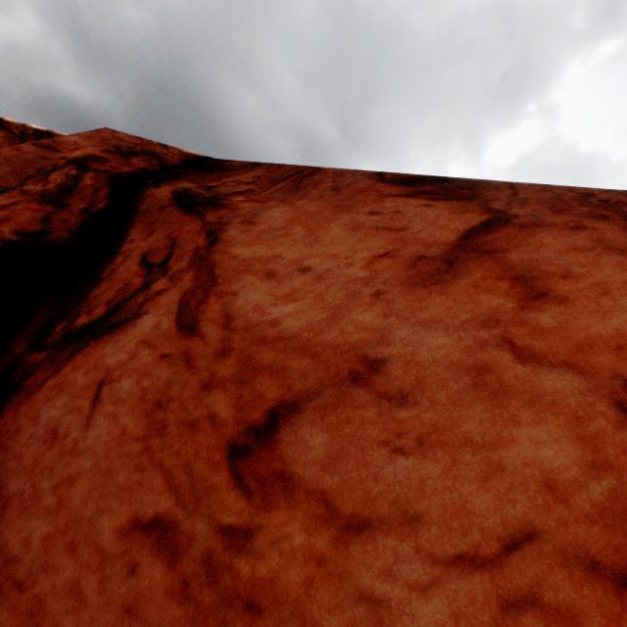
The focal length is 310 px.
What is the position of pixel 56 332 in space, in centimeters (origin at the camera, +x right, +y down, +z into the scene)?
(-345, 26, 420)

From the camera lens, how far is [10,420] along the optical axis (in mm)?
3578

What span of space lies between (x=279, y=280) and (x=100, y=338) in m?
2.33

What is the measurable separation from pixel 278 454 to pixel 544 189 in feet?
13.7

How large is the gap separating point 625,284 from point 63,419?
546 cm

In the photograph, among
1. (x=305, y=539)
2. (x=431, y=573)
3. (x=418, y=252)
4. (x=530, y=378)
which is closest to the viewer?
(x=431, y=573)

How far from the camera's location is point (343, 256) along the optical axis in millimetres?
3426

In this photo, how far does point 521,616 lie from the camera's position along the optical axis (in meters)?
1.61

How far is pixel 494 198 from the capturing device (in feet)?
12.1

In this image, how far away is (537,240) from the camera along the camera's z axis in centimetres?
312

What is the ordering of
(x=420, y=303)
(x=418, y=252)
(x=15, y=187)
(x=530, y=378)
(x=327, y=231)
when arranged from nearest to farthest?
(x=530, y=378) < (x=420, y=303) < (x=418, y=252) < (x=327, y=231) < (x=15, y=187)

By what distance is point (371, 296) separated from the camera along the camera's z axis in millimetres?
3027

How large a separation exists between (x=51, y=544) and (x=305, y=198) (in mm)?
4350

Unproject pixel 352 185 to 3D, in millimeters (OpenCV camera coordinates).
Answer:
(538, -1778, 4359)

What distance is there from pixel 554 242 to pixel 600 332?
105cm

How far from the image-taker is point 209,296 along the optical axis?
349 centimetres

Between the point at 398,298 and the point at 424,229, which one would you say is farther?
the point at 424,229

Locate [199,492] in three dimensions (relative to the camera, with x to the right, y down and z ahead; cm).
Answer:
(-87, 136, 238)

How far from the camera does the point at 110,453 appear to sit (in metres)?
2.83

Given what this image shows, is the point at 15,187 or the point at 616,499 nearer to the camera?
the point at 616,499

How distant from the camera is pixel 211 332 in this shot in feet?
10.5

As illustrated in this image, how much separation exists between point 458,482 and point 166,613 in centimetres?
208
